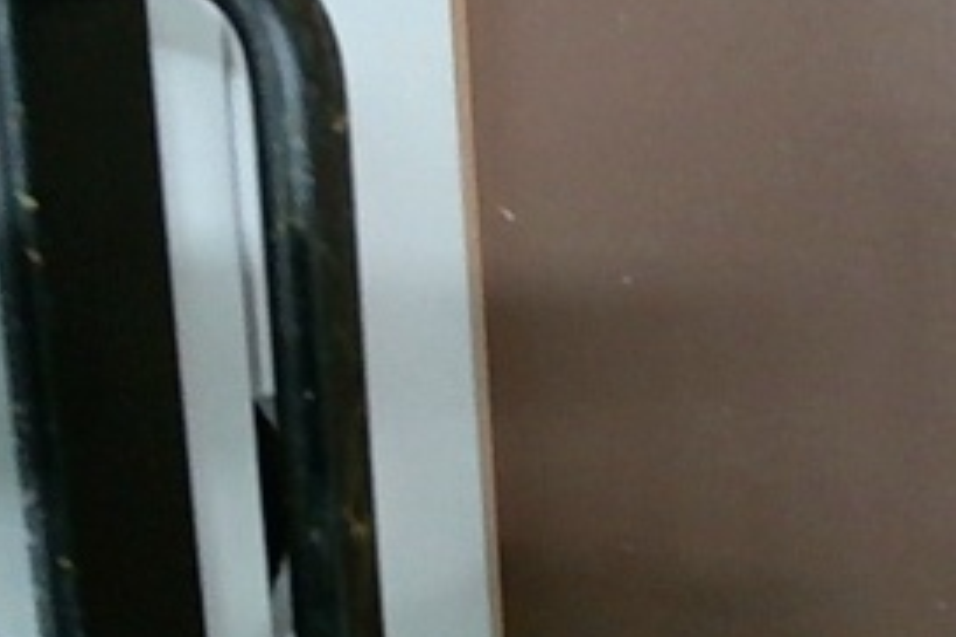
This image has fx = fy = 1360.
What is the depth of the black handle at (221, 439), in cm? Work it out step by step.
True size ~ 3.8 cm
Edge pixels: (25, 455), (364, 429)
Apparent size = sqrt((364 - 25)**2 + (455 - 429)**2) = 340 px
Distance = focal length * true size / apparent size = 1360 * 3.8 / 340 = 15.2 cm
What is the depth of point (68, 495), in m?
0.153
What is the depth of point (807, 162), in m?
0.303
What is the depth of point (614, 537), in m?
0.327
